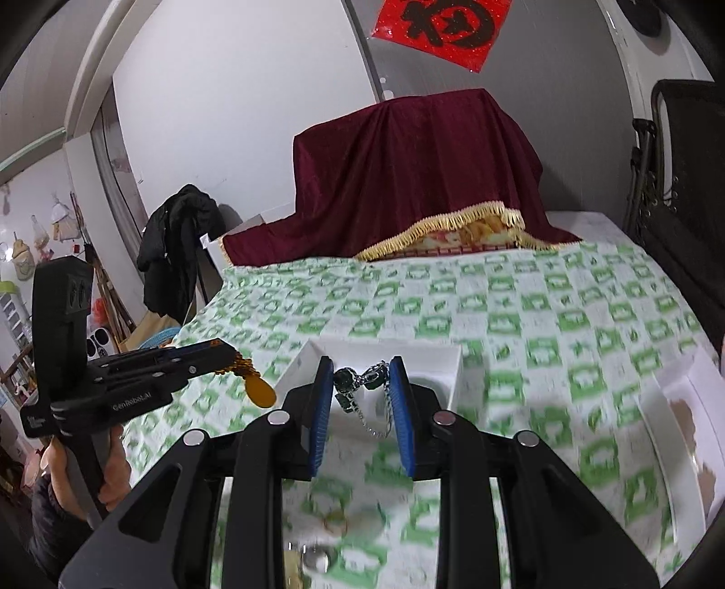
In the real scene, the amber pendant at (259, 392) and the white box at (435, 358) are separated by 17 centimetres, point to point.
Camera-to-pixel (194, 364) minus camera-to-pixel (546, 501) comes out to 12 centimetres.
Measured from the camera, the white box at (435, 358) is 27 centimetres away.
